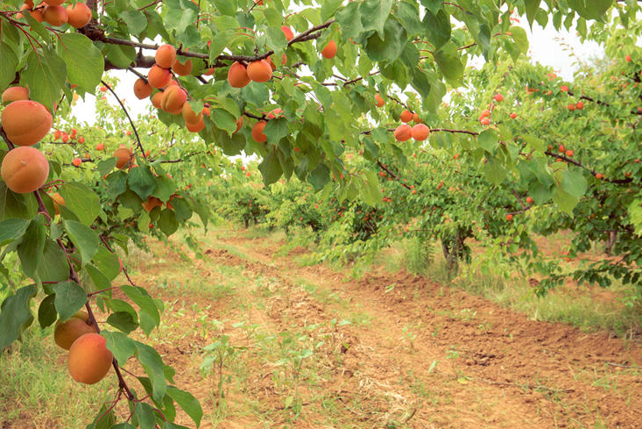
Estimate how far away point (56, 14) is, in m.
0.97
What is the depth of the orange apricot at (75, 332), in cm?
77.0
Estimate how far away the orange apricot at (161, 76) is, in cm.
127.2
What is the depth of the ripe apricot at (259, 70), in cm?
114.6
